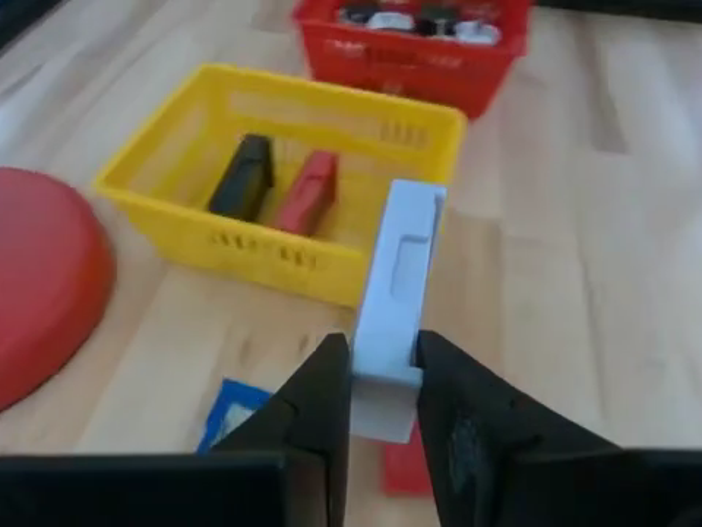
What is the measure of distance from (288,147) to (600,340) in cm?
20.1

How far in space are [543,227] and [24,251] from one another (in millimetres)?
275

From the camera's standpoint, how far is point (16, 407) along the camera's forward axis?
7.94 inches

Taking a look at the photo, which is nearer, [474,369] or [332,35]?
[474,369]

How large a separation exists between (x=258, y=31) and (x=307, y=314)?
296 mm

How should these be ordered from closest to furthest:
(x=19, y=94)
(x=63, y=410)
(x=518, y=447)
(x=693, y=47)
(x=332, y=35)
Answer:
1. (x=518, y=447)
2. (x=63, y=410)
3. (x=332, y=35)
4. (x=19, y=94)
5. (x=693, y=47)

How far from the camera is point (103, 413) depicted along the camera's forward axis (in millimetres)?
202

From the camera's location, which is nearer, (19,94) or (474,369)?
(474,369)

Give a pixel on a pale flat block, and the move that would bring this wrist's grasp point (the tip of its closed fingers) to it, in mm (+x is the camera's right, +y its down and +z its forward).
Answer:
(392, 299), offset (1, -12, 1)

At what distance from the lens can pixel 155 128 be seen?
23.9 cm

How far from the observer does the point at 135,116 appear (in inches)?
13.12

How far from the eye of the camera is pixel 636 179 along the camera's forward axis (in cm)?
30.8

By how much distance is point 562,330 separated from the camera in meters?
0.236

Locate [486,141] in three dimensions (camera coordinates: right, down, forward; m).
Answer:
(0.093, -0.084, 0.327)

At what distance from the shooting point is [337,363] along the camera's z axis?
87 millimetres

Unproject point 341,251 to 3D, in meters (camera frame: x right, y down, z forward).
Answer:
(-0.004, -0.005, 0.191)

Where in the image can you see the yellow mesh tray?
[288, 185]

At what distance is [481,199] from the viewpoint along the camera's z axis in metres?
0.292
